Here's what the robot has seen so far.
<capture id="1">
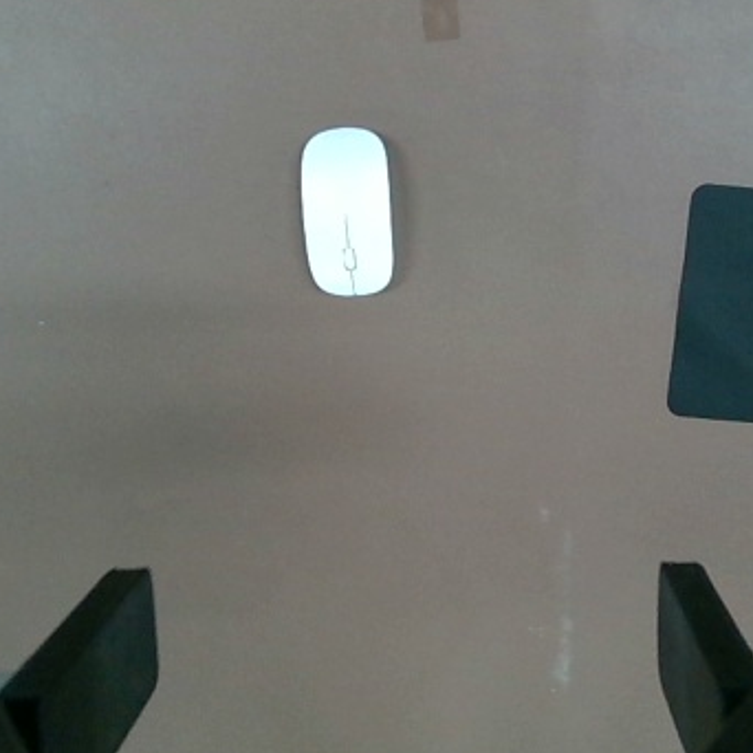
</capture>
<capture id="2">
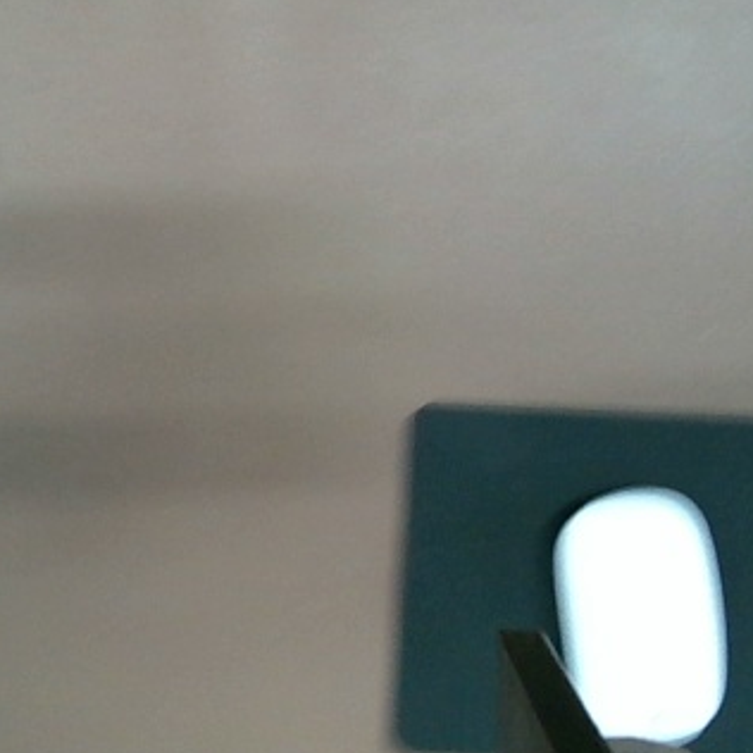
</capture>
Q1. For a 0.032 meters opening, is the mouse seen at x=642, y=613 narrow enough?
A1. no

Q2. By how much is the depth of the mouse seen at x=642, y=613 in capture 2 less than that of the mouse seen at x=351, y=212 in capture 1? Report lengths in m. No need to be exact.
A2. 0.21 meters

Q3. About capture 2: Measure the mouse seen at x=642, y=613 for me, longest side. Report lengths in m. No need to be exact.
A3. approx. 0.11 meters

